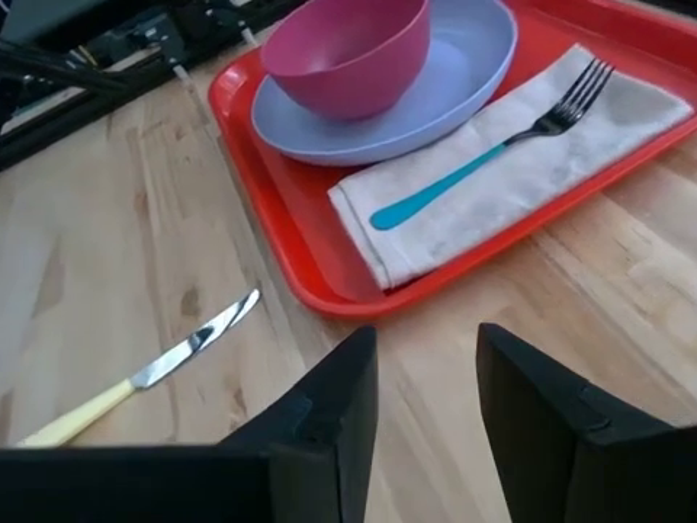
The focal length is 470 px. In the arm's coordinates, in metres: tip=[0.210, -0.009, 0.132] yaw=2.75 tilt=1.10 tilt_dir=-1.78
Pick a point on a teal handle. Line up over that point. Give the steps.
Teal handle: pixel (402, 209)
Where the gripper would land: (512, 500)
Gap right in the image ≈ -0.041 m
Gap up in the image ≈ 0.193 m
Image right, in the arm's axes = (cos(yaw), sin(yaw)) = (cos(2.75), sin(2.75)) = (-0.924, 0.382)
Image up, in the arm's axes = (-sin(yaw), cos(yaw)) = (-0.382, -0.924)
Move = gap right × image right + gap up × image up = -0.041 × (-0.924, 0.382) + 0.193 × (-0.382, -0.924) = (-0.036, -0.194) m
Target = tip + move = (0.210, -0.009) + (-0.036, -0.194) = (0.174, -0.203) m
Length of the move = √((-0.036)² + (-0.194)²) = 0.197 m
Lined up before moving (within 0.02 m)? 0.197 ≥ 0.02, so no
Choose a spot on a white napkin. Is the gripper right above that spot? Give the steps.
White napkin: pixel (543, 166)
Where the gripper would land: (512, 500)
Gap right in the image ≈ 0.061 m
Gap up in the image ≈ 0.205 m
Image right, in the arm's axes = (cos(yaw), sin(yaw)) = (cos(2.75), sin(2.75)) = (-0.924, 0.382)
Image up, in the arm's axes = (-sin(yaw), cos(yaw)) = (-0.382, -0.924)
Move = gap right × image right + gap up × image up = 0.061 × (-0.924, 0.382) + 0.205 × (-0.382, -0.924) = (-0.135, -0.166) m
Target = tip + move = (0.210, -0.009) + (-0.135, -0.166) = (0.075, -0.175) m
Length of the move = √((-0.135)² + (-0.166)²) = 0.214 m
Lined up (within 0.02 m)? 0.214 ≥ 0.02, so no
